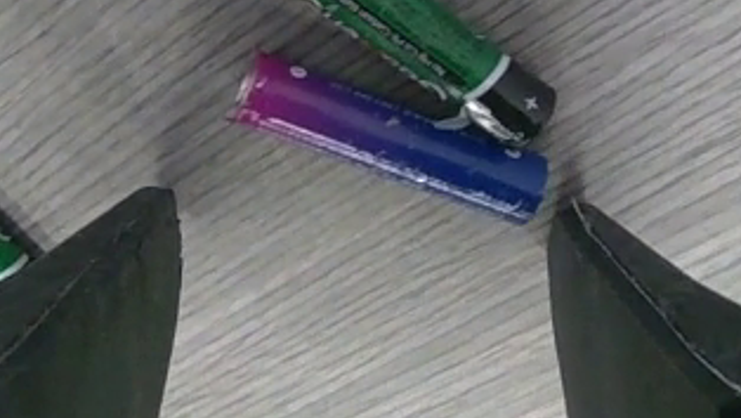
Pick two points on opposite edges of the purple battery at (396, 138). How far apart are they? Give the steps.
Actual span ≈ 4.4 cm
Endpoints: (244, 84), (544, 192)
Apparent span = √((544 - 244)² + (192 - 84)²) = 319 px
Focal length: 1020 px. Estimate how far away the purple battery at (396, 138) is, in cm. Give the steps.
Depth = focal length × actual span / apparent span = 1020 × 4.4 / 319 = 14.1 cm
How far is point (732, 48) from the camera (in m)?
0.134
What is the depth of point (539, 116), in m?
0.131
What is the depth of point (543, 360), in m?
0.165
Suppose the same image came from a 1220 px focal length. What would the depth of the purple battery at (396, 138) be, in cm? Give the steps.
Depth = focal length × actual span / apparent span = 1220 × 4.4 / 319 = 16.8 cm
